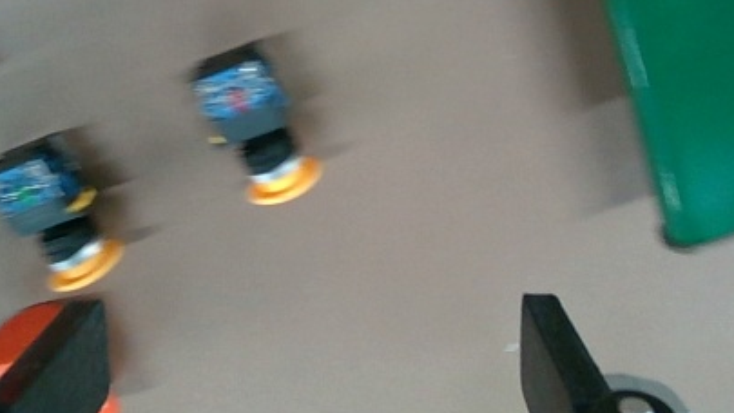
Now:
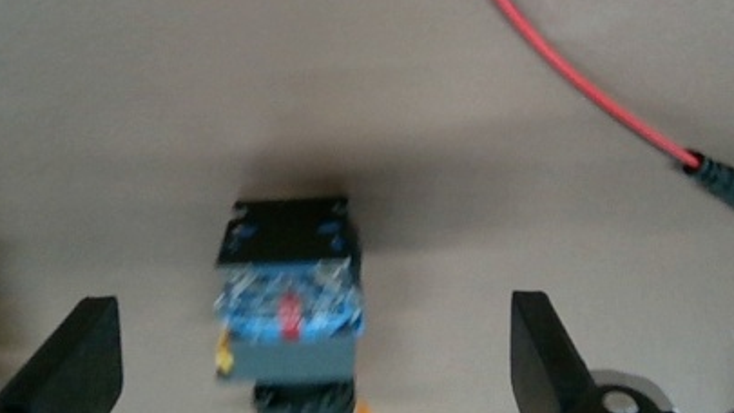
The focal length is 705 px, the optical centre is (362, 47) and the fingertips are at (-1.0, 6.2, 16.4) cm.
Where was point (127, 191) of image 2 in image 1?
[144, 72]
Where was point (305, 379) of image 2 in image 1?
[260, 132]
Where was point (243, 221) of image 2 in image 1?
[204, 65]
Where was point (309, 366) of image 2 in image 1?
[259, 125]
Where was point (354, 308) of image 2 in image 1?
[272, 88]
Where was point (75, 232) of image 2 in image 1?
[127, 104]
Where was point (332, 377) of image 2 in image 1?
[274, 127]
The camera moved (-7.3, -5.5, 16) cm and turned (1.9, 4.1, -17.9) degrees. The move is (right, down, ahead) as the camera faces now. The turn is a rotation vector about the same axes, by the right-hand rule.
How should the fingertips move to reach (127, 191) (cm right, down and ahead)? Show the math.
Match in image 1: (144, 72)
Lens distortion: small
Corrected for the turn = (144, 72) rotated by (-1.9, -4.1, 17.9) degrees = (87, 18)
Disparity in y = 18 − 191 = -173 px
Pixels from centre = 18 − 47 = -29 px
Depth = (focal length × move down − pixels from centre × move ahead) / disparity = (705 × (-5.5) − (-29) × 16) / (-173) = (-3877.5 − (-464)) / (-173) = -3413.5 / (-173) = 19.7 cm
Right of the camera = (x − centre x) × depth / focal length = (127 − 362) × 19.7 / 705 = -6.6 cm
Down from the camera = (y − centre y) × depth / focal length = (191 − 47) × 19.7 / 705 = 4.0 cm
From the fingertips = (right, down, depth) − fingertips = (-6.6, 4.0, 19.7) − (-1.0, 6.2, 16.4) = (-5.6, -2.2, 3.3) cm
If I closed now, would that point be between the fingertips? no
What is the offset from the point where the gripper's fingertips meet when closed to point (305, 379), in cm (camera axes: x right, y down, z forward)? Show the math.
Match in image 1: (260, 132)
Lens distortion: small
Corrected for the turn = (260, 132) rotated by (-1.9, -4.1, 17.9) degrees = (183, 113)
Disparity in y = 113 − 379 = -266 px
Pixels from centre = 113 − 47 = 66 px
Depth = (focal length × move down − pixels from centre × move ahead) / disparity = (705 × (-5.5) − 66 × 16) / (-266) = (-3877.5 − 1056) / (-266) = -4933.5 / (-266) = 18.5 cm
Right of the camera = (x − centre x) × depth / focal length = (305 − 362) × 18.5 / 705 = -1.5 cm
Down from the camera = (y − centre y) × depth / focal length = (379 − 47) × 18.5 / 705 = 8.7 cm
From the fingertips = (right, down, depth) − fingertips = (-1.5, 8.7, 18.5) − (-1.0, 6.2, 16.4) = (-0.5, 2.5, 2.1) cm
If I closed now, would that point be between the fingertips? no
